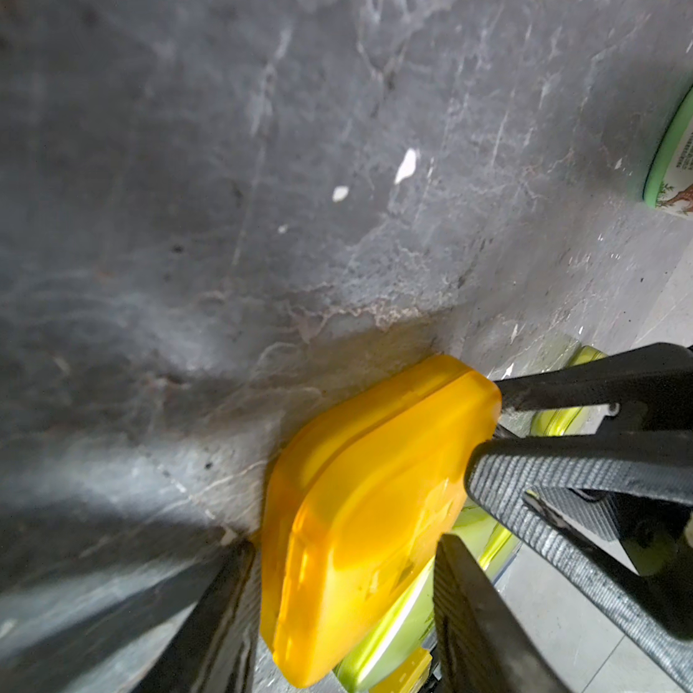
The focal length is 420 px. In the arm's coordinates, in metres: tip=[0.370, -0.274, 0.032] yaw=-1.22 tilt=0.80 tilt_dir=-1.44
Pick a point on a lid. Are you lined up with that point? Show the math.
Lid: at (366, 497)
Going straight down, the gripper lands at: (346, 565)
Gap right in the image ≈ 0.003 m
Gap up in the image ≈ 0.026 m
Image right, in the arm's axes = (cos(yaw), sin(yaw)) = (cos(-1.22), sin(-1.22)) = (0.344, -0.939)
Image up, in the arm's axes = (-sin(yaw), cos(yaw)) = (0.939, 0.344)
Move = gap right × image right + gap up × image up = 0.003 × (0.344, -0.939) + 0.026 × (0.939, 0.344) = (0.025, 0.006) m
Target = tip + move = (0.370, -0.274) + (0.025, 0.006) = (0.395, -0.268) m
Distance to move = √(0.025² + 0.006²) = 0.026 m
Lined up (within 0.02 m)? 0.026 ≥ 0.02, so no
